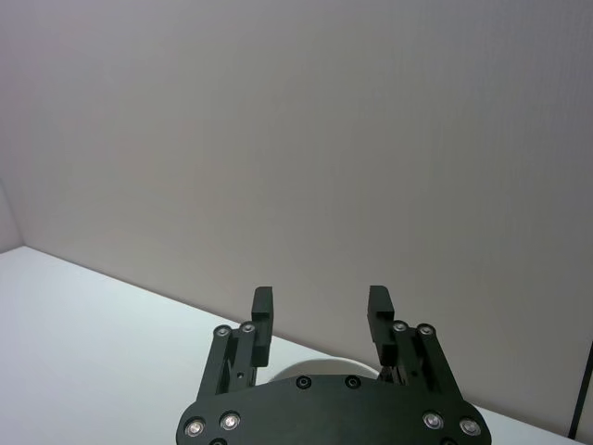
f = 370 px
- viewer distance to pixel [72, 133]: 540 millimeters
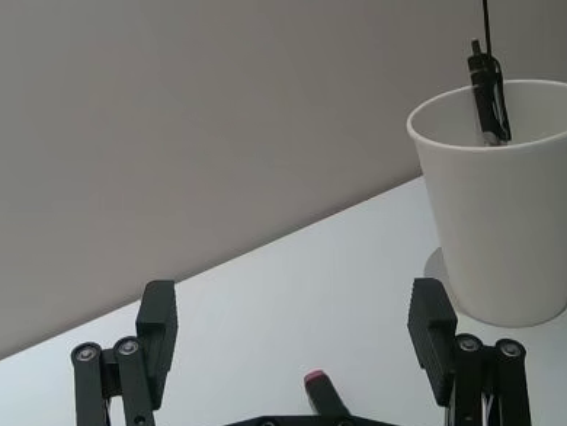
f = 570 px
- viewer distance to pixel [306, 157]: 441 millimeters
